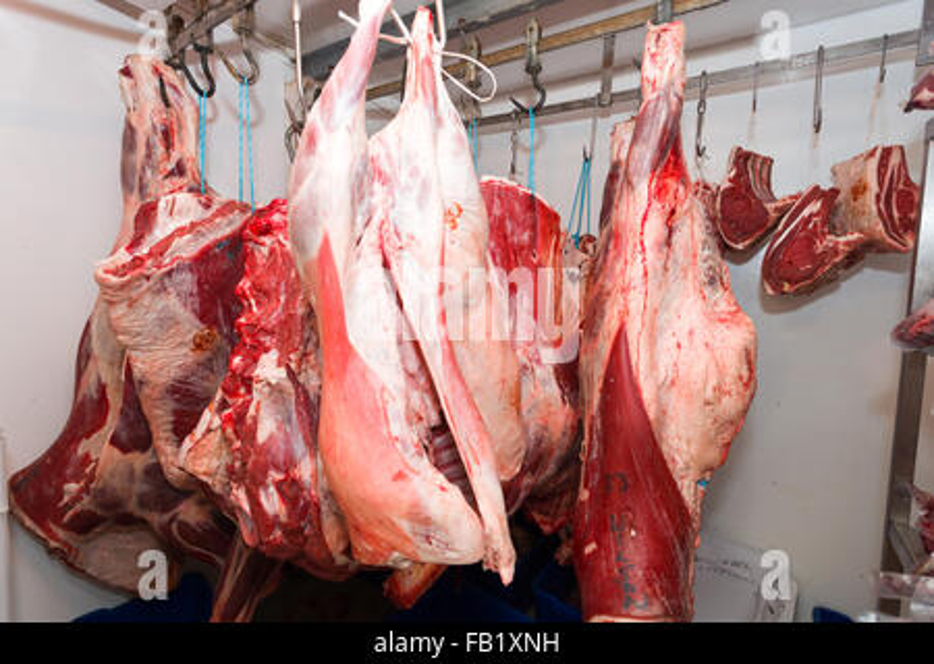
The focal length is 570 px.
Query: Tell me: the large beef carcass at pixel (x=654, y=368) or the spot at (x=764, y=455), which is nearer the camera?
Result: large beef carcass at pixel (x=654, y=368)
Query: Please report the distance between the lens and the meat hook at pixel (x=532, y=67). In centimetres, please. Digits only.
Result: 99.6
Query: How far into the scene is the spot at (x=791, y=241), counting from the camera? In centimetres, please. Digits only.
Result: 110.1
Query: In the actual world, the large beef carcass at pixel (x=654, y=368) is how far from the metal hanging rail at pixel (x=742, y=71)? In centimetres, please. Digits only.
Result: 65.6
